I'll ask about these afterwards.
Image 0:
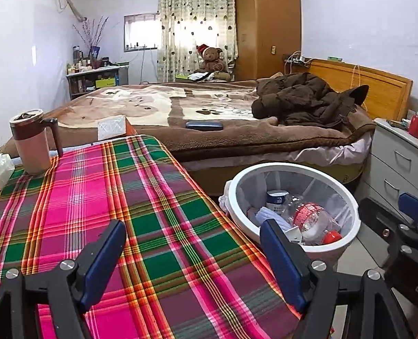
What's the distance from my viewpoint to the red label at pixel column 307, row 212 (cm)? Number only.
32.2
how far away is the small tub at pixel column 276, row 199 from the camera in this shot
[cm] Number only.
41.6
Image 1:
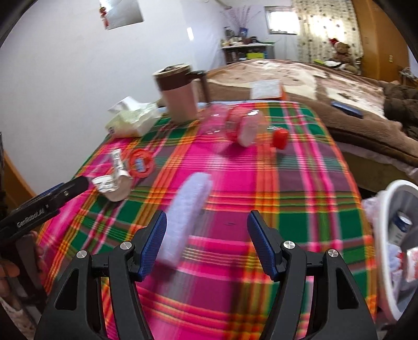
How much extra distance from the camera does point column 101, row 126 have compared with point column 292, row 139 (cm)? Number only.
80.1
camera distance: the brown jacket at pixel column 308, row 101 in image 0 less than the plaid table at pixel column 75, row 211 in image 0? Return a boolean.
False
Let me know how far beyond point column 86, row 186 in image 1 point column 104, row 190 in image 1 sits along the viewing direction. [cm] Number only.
6.1
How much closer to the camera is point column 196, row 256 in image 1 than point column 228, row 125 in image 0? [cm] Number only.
71.2
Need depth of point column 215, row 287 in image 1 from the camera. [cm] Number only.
11.9
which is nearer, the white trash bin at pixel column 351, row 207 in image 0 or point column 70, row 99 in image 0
white trash bin at pixel column 351, row 207 in image 0
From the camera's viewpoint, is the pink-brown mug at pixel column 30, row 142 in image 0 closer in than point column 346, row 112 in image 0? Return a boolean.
True
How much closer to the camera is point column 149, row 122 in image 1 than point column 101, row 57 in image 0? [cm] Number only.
187.7
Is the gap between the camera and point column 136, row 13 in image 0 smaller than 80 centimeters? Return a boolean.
False
